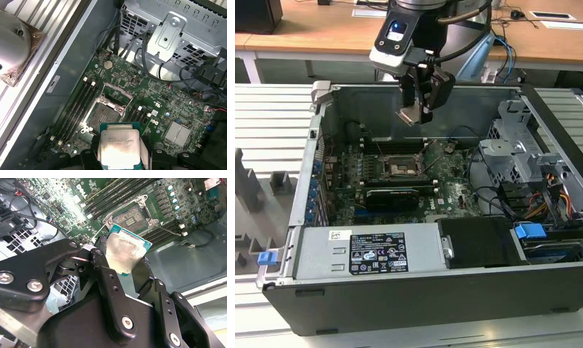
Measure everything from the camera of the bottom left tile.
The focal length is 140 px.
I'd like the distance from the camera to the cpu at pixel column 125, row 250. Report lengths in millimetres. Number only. 144
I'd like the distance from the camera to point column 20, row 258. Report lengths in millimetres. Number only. 69
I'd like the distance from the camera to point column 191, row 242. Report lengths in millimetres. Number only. 290
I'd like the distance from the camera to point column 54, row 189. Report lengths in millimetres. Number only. 264
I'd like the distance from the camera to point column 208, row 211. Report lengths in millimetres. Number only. 282
